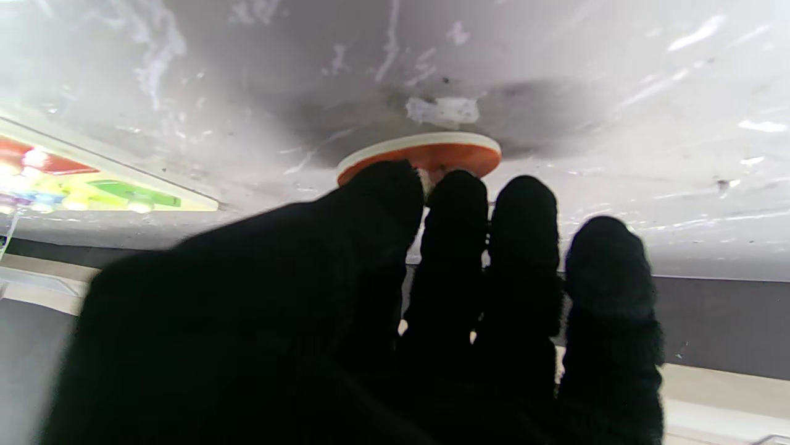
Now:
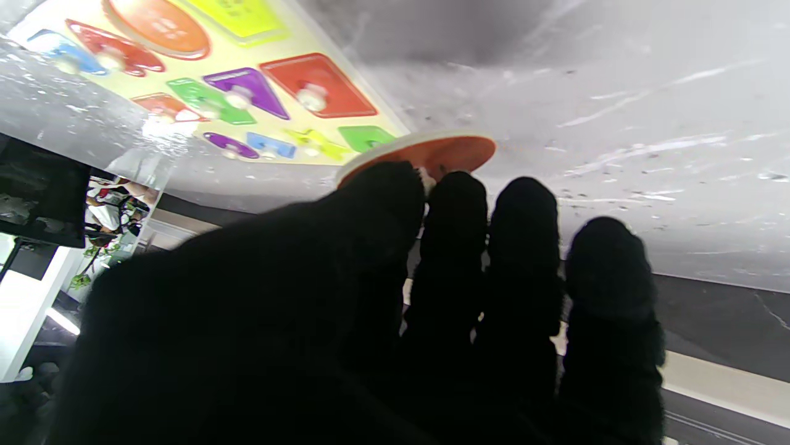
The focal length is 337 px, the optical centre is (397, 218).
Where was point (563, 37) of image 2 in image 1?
[190, 106]
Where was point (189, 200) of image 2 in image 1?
[43, 241]
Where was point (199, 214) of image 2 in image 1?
[60, 255]
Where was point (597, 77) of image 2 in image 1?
[264, 136]
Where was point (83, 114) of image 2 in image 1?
out of view
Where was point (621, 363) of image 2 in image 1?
on the gripper
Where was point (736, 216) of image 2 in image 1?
hidden
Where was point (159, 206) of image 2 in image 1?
[9, 251]
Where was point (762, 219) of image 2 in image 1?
hidden
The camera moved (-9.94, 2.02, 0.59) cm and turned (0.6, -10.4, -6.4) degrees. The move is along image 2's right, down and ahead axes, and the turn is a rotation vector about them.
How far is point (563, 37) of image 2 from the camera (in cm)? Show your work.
In image 1: (190, 106)
Lens distortion: small
Corrected for the turn = (190, 106) rotated by (-0.6, 10.4, 6.4) degrees = (279, 102)
Disparity in x = 279 - 563 = -284 px
Pixels from centre = 279 - 397 = -118 px
Depth = (focal length * move right - pixels from centre * move ahead) / disparity = (337 * (-9.94) - (-118) * 0.59) / (-284) = (-3349.78 - (-69.62)) / (-284) = -3280.16 / (-284) = 11.5 cm
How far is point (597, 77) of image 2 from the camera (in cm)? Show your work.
In image 1: (264, 136)
Lens distortion: small
Corrected for the turn = (264, 136) rotated by (-0.6, 10.4, 6.4) degrees = (340, 133)
Disparity in x = 340 - 597 = -257 px
Pixels from centre = 340 - 397 = -57 px
Depth = (focal length * move right - pixels from centre * move ahead) / disparity = (337 * (-9.94) - (-57) * 0.59) / (-257) = (-3349.78 - (-33.63)) / (-257) = -3316.15 / (-257) = 12.9 cm
